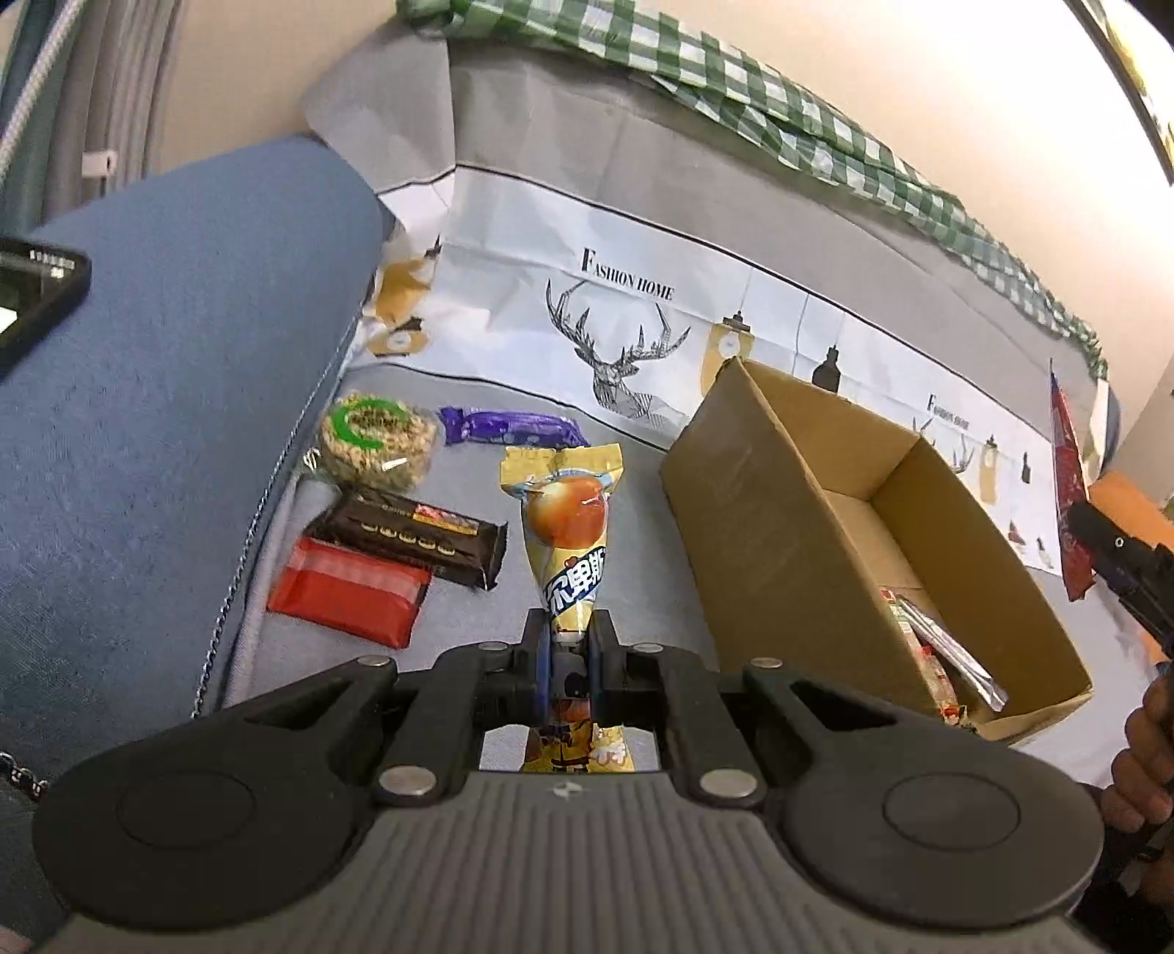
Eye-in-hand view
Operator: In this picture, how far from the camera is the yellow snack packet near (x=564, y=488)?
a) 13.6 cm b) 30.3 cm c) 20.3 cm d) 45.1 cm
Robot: a
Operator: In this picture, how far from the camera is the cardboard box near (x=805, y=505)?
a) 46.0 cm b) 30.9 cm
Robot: b
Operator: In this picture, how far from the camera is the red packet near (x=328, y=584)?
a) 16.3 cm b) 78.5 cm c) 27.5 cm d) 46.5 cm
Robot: c
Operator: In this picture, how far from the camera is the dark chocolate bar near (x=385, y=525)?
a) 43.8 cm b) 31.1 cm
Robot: b
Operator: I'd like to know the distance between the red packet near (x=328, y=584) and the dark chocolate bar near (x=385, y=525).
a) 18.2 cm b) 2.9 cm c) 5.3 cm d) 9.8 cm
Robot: c
